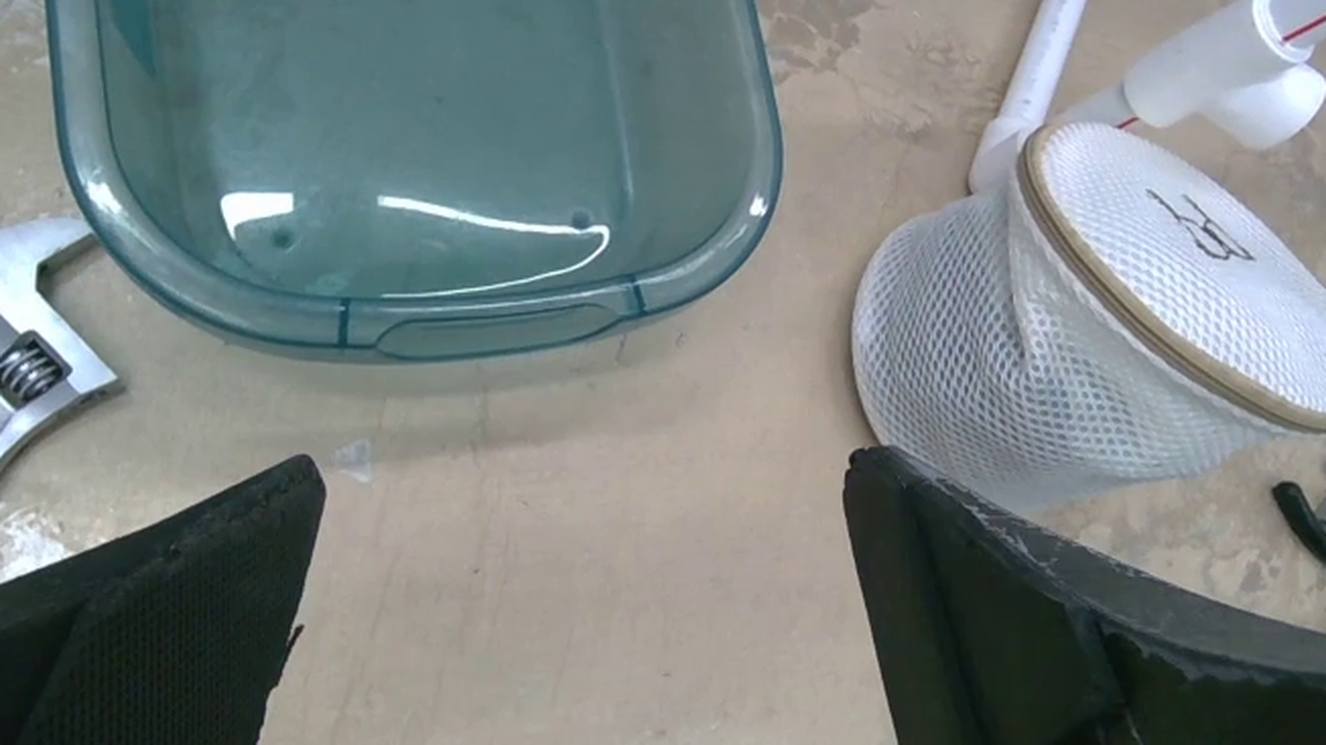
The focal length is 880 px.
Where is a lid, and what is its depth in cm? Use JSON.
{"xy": [417, 120], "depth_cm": 38.5}
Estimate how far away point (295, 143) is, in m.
0.36
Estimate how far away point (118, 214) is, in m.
0.26
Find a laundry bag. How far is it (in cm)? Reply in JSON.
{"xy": [1099, 331], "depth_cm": 30.9}
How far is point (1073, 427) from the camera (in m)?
0.33
